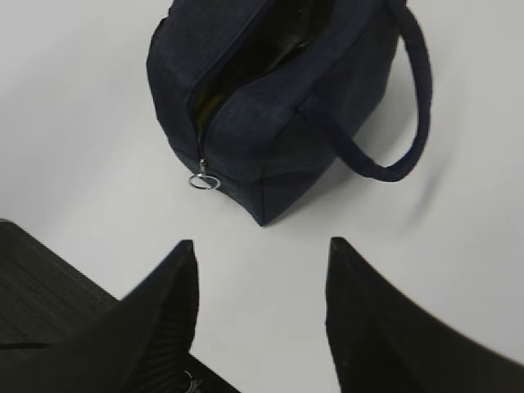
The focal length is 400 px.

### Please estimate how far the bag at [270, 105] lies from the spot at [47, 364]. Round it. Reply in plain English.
Around 23 centimeters, point to point.

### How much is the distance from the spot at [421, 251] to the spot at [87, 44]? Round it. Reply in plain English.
48 centimeters

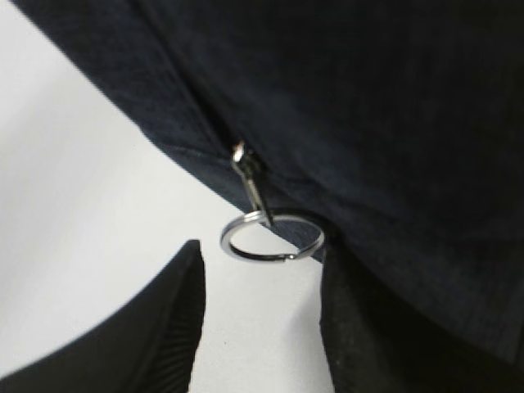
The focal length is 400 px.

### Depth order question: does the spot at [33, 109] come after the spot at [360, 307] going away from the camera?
Yes

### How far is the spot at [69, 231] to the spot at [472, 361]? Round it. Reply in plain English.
Approximately 24 centimeters.

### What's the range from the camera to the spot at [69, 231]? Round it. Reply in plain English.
It's 24 centimeters away.

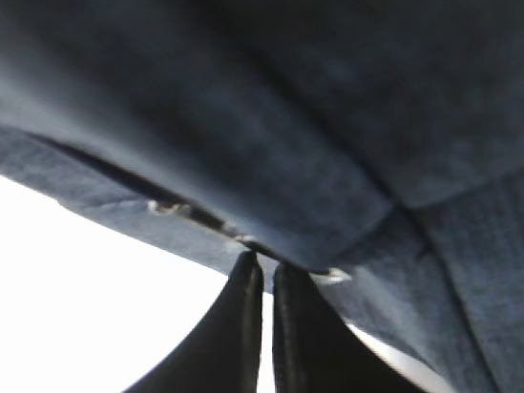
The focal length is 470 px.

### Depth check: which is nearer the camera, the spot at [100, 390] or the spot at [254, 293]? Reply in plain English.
The spot at [254, 293] is nearer the lens.

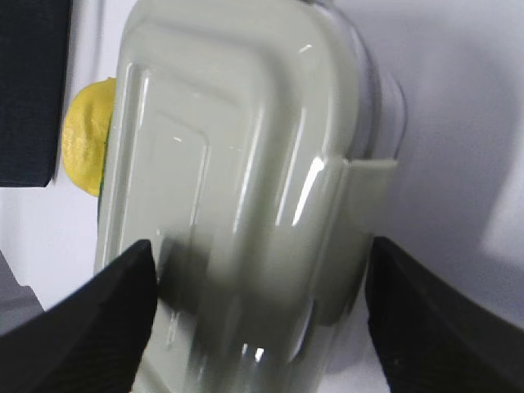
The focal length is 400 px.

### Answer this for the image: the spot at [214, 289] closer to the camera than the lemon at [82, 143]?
Yes

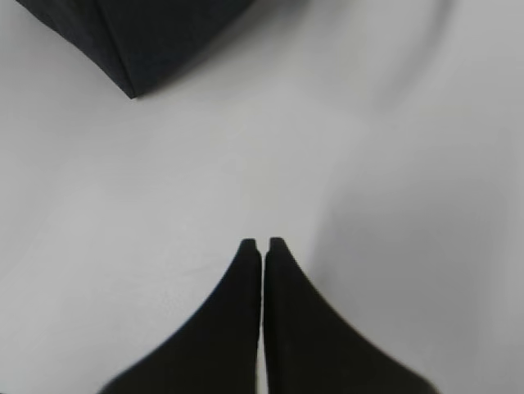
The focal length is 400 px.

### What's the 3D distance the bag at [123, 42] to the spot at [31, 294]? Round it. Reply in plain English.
14 centimeters or so.

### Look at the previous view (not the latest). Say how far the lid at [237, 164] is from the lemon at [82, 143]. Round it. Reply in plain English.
14 centimeters

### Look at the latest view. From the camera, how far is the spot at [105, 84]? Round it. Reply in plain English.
It's roughly 24 centimeters from the lens.

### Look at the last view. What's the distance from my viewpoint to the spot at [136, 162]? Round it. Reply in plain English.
23 centimeters.

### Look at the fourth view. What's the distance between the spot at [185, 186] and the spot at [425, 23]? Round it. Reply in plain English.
Roughly 8 centimeters.

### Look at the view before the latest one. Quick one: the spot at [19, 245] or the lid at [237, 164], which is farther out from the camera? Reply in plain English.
The spot at [19, 245], it's more distant.

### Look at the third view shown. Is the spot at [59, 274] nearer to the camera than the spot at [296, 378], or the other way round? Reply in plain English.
The spot at [296, 378] is closest.

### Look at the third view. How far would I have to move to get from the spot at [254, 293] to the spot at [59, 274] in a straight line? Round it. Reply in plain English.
Straight line: 21 centimeters.

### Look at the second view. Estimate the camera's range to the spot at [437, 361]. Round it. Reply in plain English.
Around 6 centimeters.

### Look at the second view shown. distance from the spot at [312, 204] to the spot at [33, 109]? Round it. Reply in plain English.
It's about 32 centimeters.

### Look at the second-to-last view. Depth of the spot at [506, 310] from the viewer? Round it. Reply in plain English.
10 centimeters.

